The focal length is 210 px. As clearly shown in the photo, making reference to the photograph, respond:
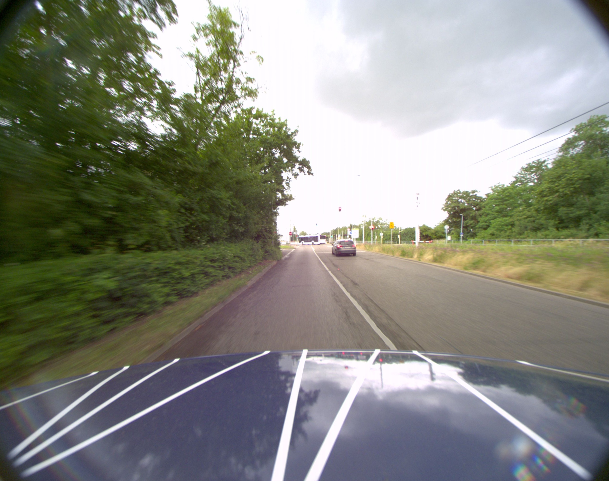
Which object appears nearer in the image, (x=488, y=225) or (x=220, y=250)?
(x=220, y=250)

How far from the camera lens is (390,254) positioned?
61.5 feet

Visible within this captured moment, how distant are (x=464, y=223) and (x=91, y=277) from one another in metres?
51.1

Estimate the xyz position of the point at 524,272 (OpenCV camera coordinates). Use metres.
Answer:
(7.19, 0.96, 7.02)

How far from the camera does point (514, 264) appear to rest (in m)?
7.93

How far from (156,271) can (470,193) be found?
162ft

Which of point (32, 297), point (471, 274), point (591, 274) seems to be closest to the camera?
point (32, 297)

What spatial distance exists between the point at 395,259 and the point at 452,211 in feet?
109

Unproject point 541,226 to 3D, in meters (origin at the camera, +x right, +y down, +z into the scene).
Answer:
(32.70, -2.35, 29.68)

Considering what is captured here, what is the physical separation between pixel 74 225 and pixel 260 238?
12820 mm

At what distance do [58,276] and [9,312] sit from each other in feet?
2.95

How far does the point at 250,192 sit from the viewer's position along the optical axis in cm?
1180

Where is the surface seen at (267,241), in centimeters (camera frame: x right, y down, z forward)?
(-292, -9, 1649)

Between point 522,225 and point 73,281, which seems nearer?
point 73,281

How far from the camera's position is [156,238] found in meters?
4.76

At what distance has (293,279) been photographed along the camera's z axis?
9.18m

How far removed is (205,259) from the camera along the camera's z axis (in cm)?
630

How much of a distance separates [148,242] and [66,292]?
88.0 inches

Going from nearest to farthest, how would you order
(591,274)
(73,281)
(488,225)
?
(73,281)
(591,274)
(488,225)

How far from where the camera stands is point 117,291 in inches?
131

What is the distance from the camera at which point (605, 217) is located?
23.0 m

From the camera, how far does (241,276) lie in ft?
30.4

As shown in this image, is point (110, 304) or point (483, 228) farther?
point (483, 228)
